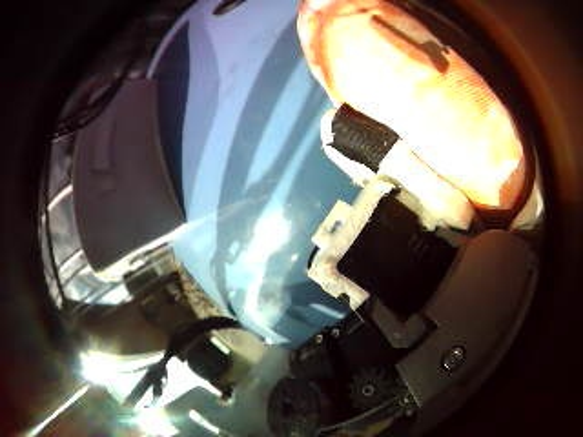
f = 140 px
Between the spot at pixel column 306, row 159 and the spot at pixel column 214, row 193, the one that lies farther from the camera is the spot at pixel column 214, row 193.
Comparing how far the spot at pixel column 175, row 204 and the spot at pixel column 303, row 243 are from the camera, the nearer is the spot at pixel column 303, row 243.
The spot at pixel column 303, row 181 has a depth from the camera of seven centimetres.
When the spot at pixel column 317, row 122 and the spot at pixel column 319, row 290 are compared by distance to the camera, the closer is the spot at pixel column 317, row 122.
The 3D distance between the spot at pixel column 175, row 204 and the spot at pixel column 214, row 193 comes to eleven centimetres.
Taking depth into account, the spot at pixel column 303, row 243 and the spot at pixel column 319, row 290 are four centimetres apart.
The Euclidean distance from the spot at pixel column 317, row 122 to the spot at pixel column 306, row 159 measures two centimetres.
